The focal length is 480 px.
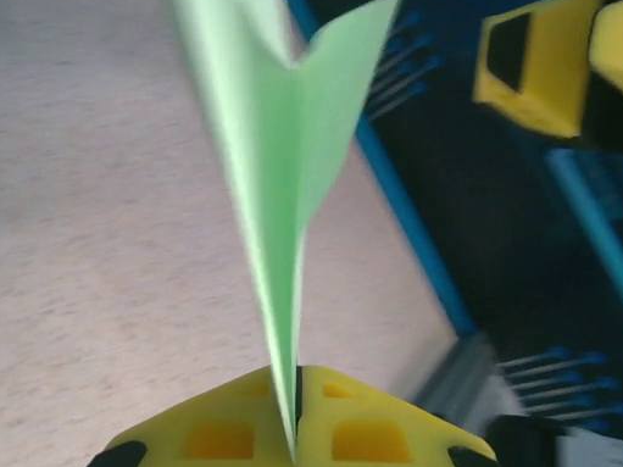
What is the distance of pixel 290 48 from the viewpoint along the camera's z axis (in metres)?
0.676

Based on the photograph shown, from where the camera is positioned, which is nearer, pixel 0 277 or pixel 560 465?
pixel 0 277

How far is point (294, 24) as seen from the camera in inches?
28.59

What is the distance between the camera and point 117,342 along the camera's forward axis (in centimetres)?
31.9

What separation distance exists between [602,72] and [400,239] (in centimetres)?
54.4

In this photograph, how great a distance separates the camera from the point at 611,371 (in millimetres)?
654

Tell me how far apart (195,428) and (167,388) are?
0.290 metres

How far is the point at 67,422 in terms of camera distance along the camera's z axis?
0.278 m

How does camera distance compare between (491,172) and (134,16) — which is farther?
(491,172)

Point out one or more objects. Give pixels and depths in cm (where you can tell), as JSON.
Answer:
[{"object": "table", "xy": [48, 231], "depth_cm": 31.2}, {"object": "paper", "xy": [290, 144]}]

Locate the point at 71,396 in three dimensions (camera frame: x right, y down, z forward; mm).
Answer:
(-147, 100, 285)

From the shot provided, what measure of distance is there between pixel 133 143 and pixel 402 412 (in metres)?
0.376

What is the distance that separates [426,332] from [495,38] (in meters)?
0.503

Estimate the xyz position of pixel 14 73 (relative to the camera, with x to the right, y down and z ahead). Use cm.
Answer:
(-22.1, -11.8, 33.6)

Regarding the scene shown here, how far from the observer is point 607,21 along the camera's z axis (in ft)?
0.415

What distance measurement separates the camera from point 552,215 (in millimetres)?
652

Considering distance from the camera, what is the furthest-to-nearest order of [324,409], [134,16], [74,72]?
[134,16] → [74,72] → [324,409]

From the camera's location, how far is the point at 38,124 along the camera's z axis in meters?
0.335
